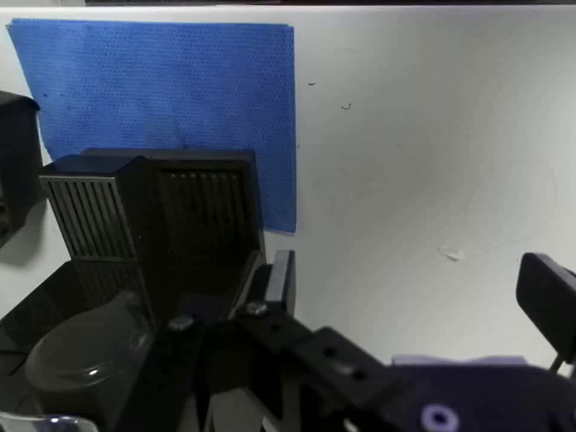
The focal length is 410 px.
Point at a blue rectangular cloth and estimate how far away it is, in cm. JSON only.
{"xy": [168, 84], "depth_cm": 37.8}
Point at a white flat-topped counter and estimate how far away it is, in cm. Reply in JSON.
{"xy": [402, 150], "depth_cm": 38.5}
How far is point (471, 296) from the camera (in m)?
0.45
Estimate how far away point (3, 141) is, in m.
0.39
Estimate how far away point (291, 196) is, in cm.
41.7
